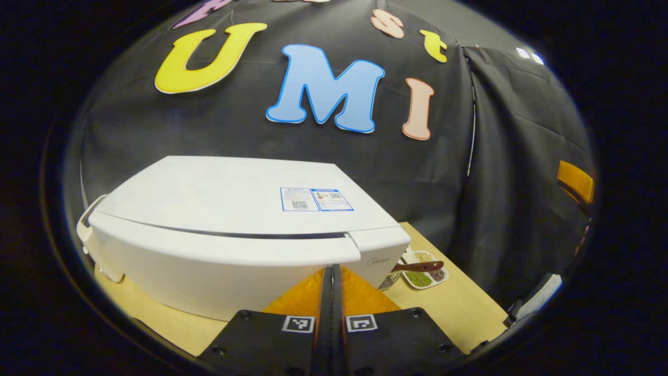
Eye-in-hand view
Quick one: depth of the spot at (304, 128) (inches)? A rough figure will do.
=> 20 in
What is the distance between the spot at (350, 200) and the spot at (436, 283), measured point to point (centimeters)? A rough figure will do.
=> 41 cm
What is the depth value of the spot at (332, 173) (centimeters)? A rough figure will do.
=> 35 cm
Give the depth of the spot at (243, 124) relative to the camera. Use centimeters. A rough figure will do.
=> 43 cm
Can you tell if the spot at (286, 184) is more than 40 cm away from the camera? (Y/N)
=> N
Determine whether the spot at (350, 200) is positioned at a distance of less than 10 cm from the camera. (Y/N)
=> N
